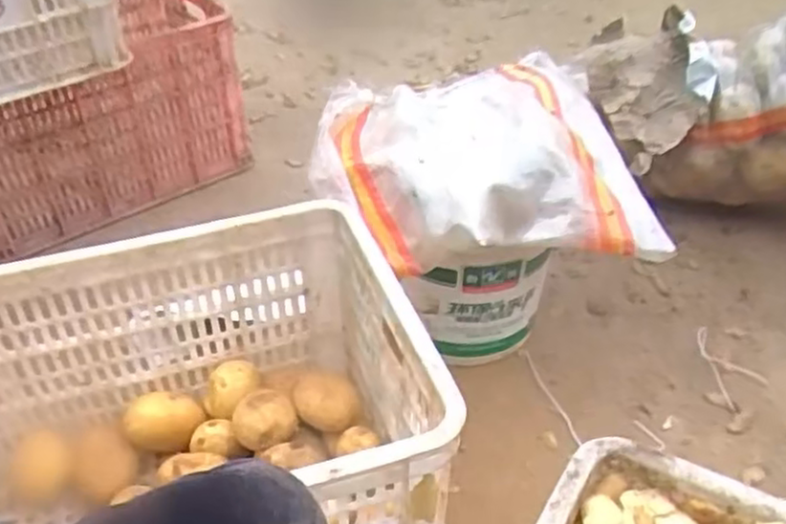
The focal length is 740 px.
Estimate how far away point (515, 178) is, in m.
0.787
